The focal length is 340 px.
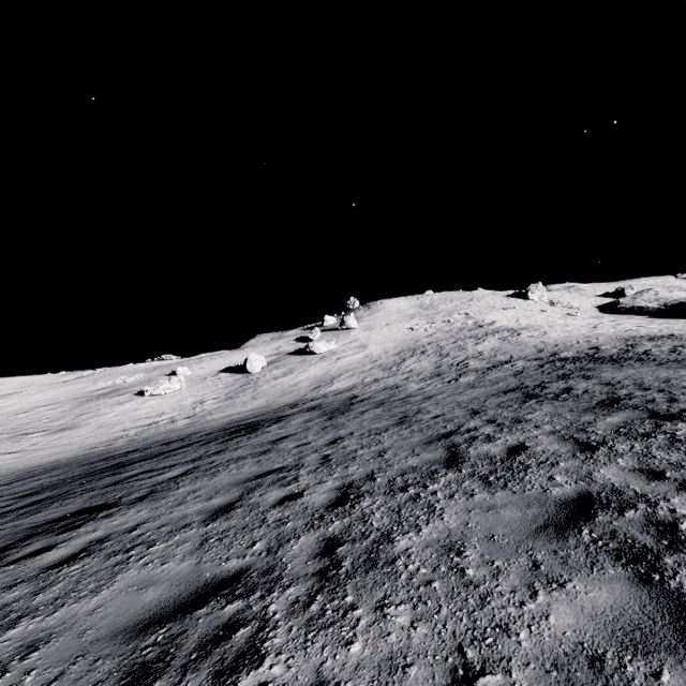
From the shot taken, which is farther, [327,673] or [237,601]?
[237,601]

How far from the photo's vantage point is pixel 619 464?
4.77m

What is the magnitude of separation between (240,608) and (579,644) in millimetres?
2737

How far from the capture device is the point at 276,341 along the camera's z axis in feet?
173

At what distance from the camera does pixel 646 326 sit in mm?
28406

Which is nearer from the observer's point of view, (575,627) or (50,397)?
(575,627)

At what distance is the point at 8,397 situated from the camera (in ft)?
136

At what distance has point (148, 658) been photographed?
280 cm

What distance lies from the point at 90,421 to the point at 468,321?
43.6m

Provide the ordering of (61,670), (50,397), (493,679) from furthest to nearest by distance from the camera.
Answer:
(50,397), (61,670), (493,679)

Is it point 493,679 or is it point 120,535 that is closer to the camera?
point 493,679

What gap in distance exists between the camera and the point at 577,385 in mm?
10891

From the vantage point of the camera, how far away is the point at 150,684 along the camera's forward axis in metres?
2.54

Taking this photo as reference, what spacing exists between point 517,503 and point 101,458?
58.3ft

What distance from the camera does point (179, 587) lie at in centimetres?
375

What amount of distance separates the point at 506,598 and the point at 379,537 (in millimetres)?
1576

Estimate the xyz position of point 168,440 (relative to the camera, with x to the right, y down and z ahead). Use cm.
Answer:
(-885, 493, 1744)

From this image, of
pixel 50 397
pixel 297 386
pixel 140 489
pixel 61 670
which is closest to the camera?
pixel 61 670

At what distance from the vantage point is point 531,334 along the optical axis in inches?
1176

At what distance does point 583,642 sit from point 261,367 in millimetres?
36580

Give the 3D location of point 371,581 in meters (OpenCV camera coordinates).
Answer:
(0.27, 2.27, 3.26)

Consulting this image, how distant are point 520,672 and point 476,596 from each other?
0.70m

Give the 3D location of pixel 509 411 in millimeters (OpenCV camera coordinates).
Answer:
(4453, 1818, 9164)
